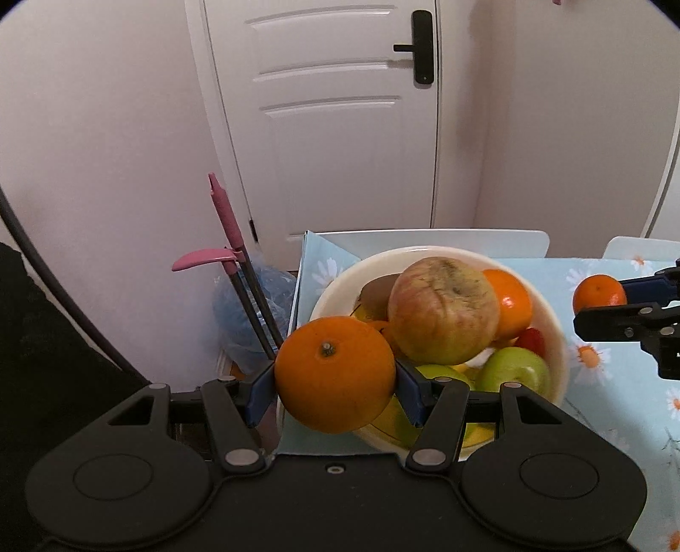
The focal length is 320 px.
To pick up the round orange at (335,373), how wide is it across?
Something like 5.1 cm.

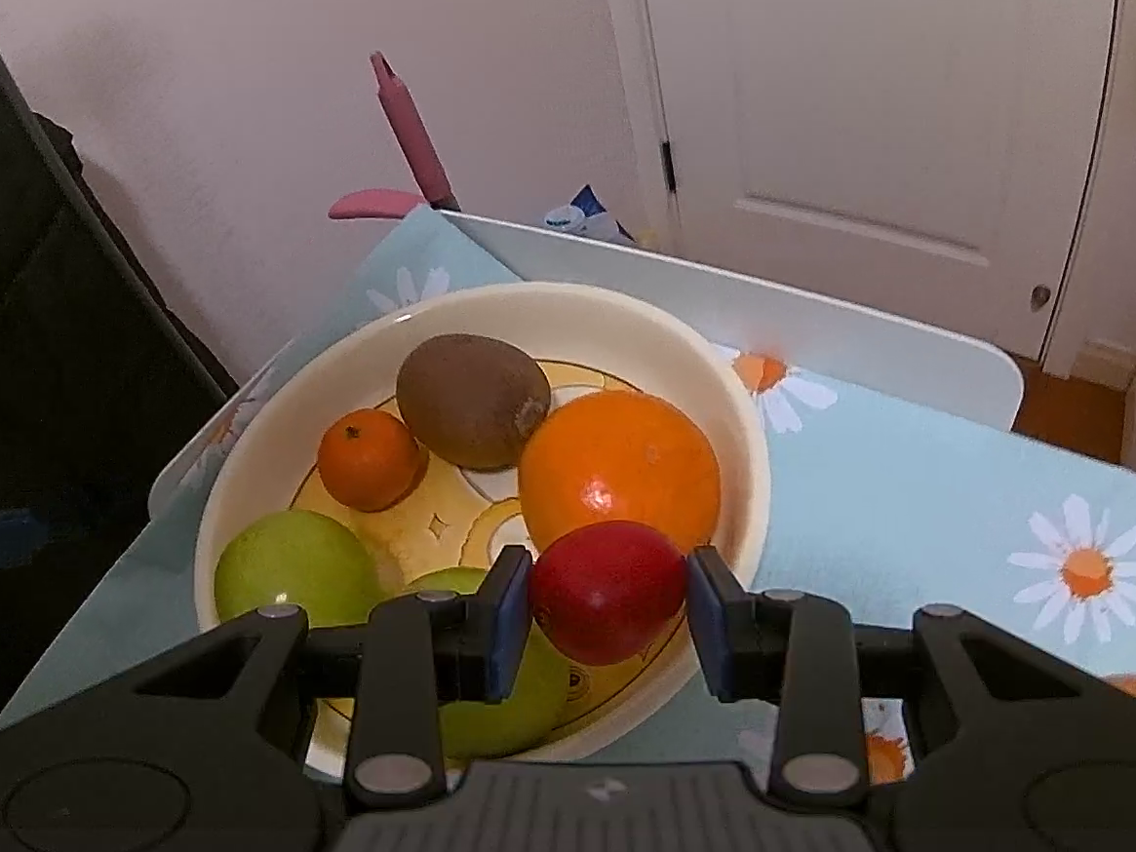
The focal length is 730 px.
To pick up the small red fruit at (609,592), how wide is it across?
Something like 3.0 cm.

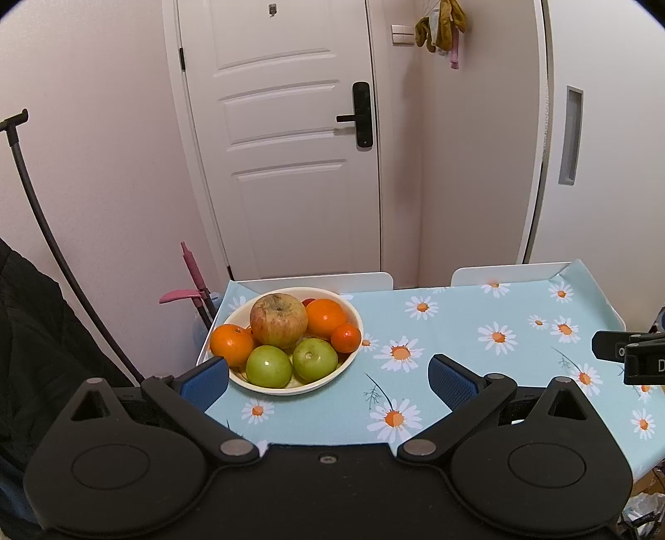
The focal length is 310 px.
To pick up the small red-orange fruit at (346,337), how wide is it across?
Something like 3.7 cm.

